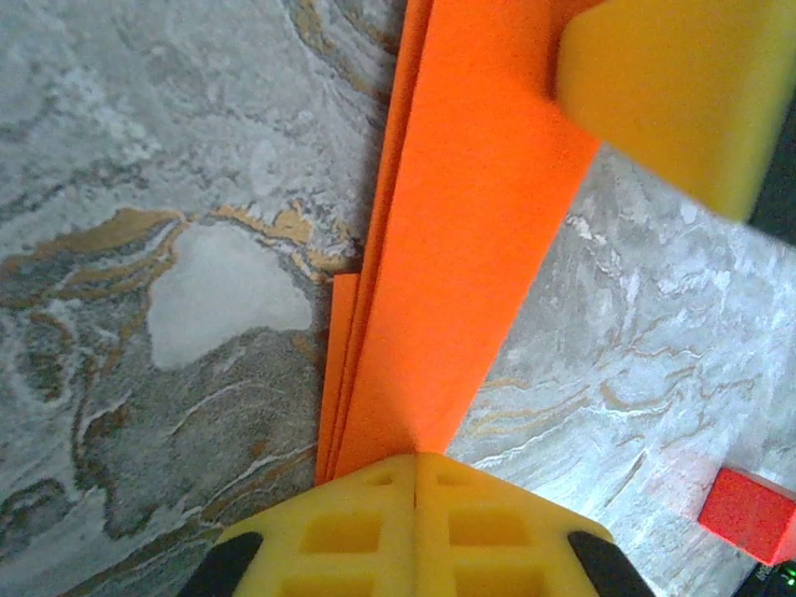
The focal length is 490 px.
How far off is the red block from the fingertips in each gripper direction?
14.9cm to the right / 10.4cm down / 8.5cm forward
